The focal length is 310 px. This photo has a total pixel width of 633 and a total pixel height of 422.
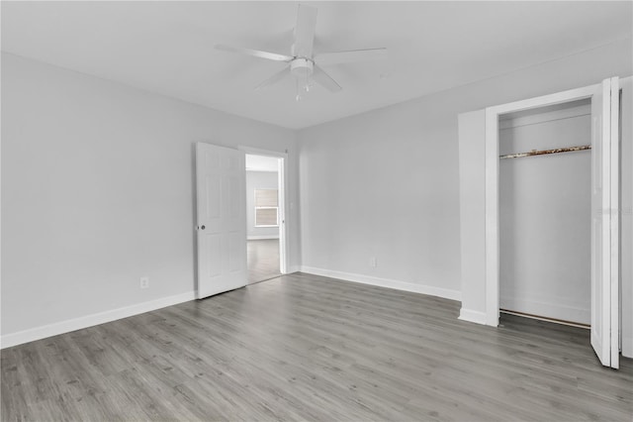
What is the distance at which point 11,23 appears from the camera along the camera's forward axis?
2346 mm

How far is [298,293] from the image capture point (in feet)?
14.0

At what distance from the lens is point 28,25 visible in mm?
2377

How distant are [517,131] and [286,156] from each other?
345 centimetres

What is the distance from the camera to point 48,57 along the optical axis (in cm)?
288

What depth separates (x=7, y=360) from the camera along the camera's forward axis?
2502 mm

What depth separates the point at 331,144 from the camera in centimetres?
516

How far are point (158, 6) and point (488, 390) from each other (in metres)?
3.44

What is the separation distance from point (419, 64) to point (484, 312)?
260 cm

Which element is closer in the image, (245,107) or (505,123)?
(505,123)

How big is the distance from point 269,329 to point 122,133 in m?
2.72

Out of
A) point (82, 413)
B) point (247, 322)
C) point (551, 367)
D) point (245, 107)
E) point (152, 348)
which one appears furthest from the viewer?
point (245, 107)

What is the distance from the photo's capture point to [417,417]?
69.4 inches

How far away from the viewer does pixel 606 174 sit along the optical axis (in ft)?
7.51

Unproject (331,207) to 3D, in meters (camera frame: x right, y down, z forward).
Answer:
(0.26, -0.06, 5.18)

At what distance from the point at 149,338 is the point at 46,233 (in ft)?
4.64

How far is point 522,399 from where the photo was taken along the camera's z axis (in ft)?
6.23

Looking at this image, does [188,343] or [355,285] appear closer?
[188,343]

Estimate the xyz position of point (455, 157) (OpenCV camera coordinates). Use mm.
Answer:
(1723, -668, 3814)

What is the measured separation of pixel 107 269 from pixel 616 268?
181 inches

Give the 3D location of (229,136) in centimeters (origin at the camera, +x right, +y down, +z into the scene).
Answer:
(-129, -112, 459)

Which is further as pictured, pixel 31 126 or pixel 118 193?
pixel 118 193

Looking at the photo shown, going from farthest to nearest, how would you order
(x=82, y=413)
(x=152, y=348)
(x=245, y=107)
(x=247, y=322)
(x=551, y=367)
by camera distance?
1. (x=245, y=107)
2. (x=247, y=322)
3. (x=152, y=348)
4. (x=551, y=367)
5. (x=82, y=413)
